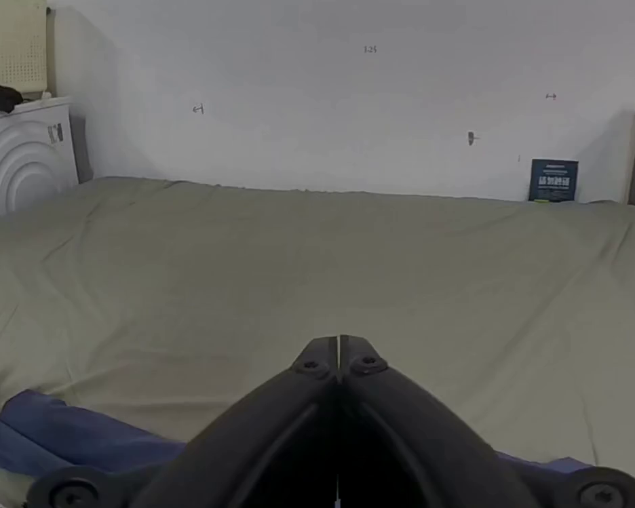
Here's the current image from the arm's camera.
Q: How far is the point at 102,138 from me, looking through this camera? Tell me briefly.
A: Depth: 150.3 cm.
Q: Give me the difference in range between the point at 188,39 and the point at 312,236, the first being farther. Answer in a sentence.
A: My estimate is 31.0 cm.
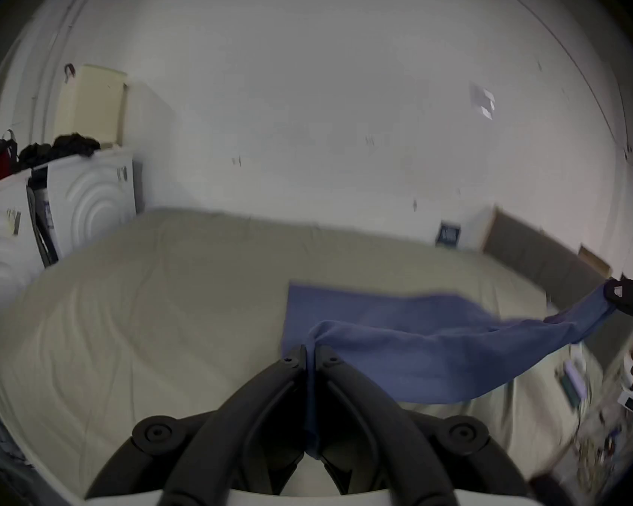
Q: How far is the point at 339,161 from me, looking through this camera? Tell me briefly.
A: Depth: 100.5 cm.
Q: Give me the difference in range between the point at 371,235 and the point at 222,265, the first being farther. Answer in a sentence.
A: My estimate is 50.5 cm.
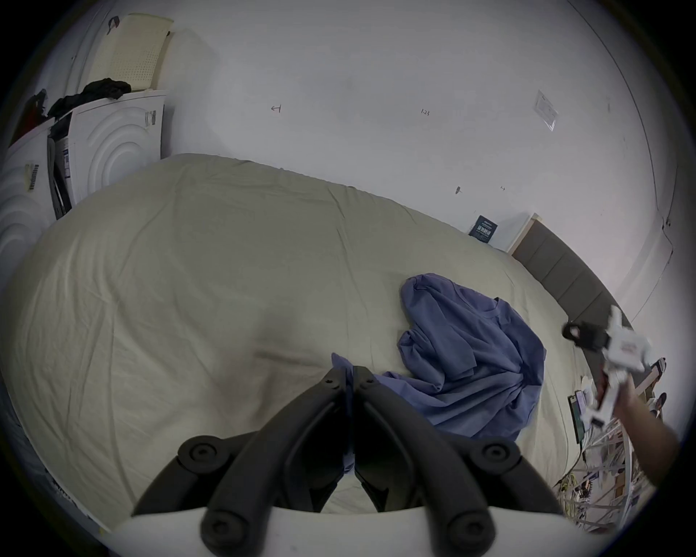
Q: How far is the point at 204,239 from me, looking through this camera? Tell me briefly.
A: Depth: 31.4 cm.
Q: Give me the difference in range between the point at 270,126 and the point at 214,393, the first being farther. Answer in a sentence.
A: My estimate is 57.7 cm.
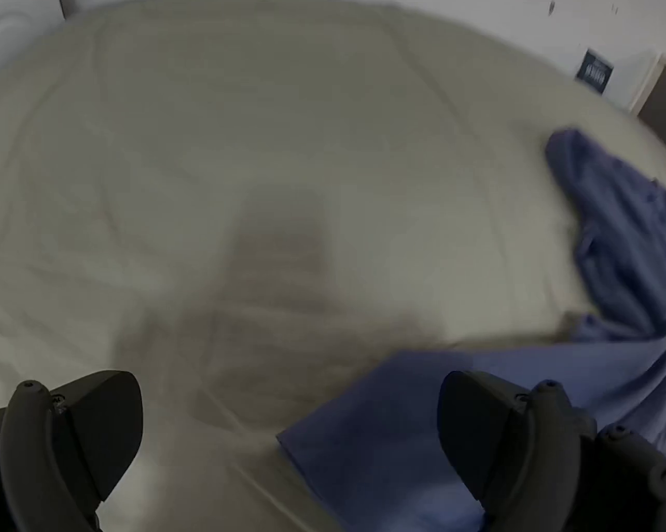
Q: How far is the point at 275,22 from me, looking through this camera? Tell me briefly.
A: Depth: 28.1 cm.
